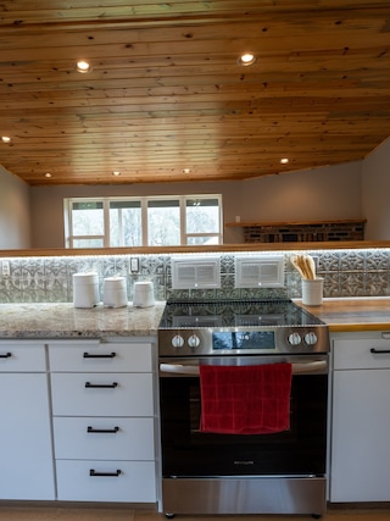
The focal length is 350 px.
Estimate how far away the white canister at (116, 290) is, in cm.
198.7
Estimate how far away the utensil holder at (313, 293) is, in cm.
193.9
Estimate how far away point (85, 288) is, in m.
1.99
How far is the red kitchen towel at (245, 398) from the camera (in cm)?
146.8
